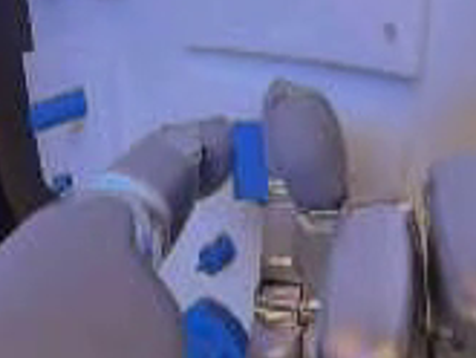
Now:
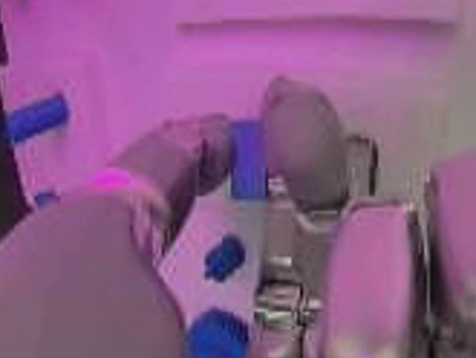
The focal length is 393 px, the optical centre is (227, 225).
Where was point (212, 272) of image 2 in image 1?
[204, 266]
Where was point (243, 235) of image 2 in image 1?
[239, 234]
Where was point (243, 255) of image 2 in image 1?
[236, 251]
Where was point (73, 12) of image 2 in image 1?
[95, 18]
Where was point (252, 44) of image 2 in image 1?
[248, 72]
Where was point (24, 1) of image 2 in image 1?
out of view
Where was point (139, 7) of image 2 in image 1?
[154, 24]
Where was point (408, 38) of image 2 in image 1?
[378, 85]
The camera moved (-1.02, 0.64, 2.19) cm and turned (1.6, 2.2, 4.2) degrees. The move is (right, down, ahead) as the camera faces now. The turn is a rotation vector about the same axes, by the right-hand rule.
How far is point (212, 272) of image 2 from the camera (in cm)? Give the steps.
Same point in image 1: (204, 266)
Lens distortion: too large to triangulate
Depth: about 17.8 cm
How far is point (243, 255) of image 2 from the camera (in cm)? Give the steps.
Same point in image 1: (236, 251)
Lens distortion: too large to triangulate
Depth: about 18.2 cm
